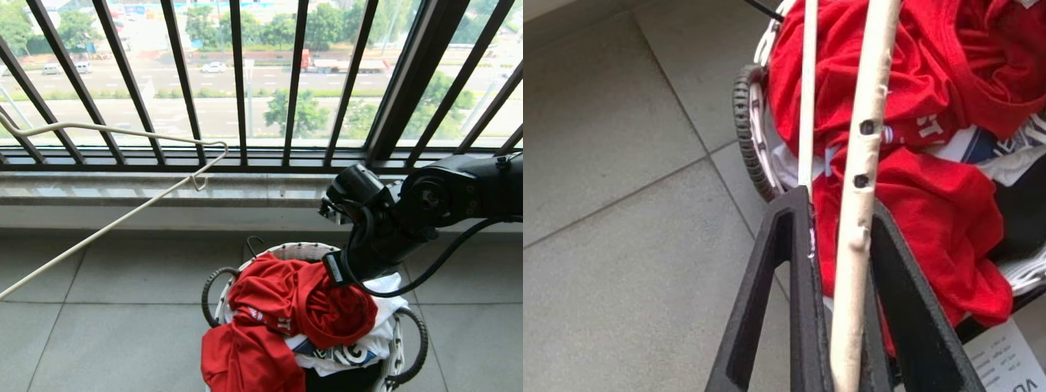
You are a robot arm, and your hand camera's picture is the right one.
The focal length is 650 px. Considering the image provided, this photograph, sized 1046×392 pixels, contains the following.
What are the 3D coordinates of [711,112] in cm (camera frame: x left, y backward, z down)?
(10.4, -92.1, -11.7)

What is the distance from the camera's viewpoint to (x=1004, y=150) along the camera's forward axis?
60.2cm

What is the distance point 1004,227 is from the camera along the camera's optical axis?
0.615m

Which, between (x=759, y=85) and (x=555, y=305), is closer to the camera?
(x=759, y=85)

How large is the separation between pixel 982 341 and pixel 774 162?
0.287 m

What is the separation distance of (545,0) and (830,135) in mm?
469

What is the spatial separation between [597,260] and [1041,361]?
55.1cm

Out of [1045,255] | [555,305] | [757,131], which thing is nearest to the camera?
[757,131]

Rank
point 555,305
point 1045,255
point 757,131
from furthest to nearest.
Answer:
point 555,305, point 1045,255, point 757,131

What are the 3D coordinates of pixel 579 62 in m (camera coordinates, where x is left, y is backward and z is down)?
(0.281, -0.896, -0.182)

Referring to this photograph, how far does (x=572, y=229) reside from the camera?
85.6 cm

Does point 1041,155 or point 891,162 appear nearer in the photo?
point 891,162

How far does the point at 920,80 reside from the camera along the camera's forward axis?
544mm

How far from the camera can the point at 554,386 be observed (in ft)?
2.667

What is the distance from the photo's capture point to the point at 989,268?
0.588m

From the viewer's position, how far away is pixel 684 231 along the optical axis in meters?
0.883

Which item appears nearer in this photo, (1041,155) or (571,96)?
(1041,155)

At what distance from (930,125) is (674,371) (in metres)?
0.486

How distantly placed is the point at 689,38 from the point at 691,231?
27.6cm

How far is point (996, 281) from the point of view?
1.881 feet

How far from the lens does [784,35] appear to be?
0.576m

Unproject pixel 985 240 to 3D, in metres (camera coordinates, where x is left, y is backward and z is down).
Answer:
(-0.178, -0.586, 0.039)

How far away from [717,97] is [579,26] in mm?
209
